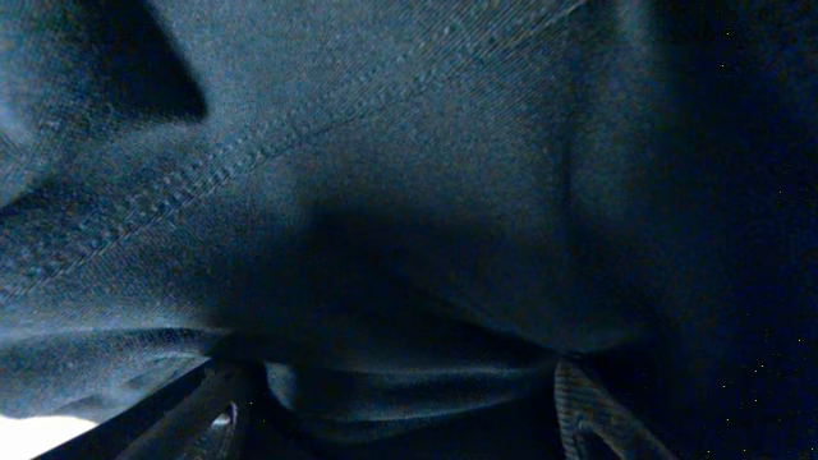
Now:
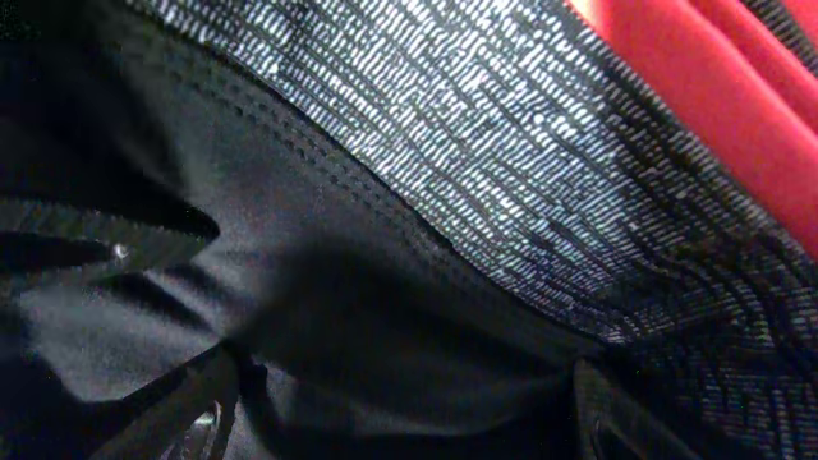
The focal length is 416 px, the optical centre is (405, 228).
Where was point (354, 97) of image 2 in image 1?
moved
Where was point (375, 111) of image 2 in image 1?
moved
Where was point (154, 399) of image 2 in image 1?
on the gripper
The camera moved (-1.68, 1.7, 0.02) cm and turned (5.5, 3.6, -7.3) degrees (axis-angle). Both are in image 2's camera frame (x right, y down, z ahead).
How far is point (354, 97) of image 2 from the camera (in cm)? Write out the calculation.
Match in image 1: it moved, so can't triangulate
Estimated depth ≈ 7.0 cm
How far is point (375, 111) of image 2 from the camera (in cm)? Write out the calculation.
Match in image 1: it moved, so can't triangulate
Estimated depth ≈ 7.1 cm
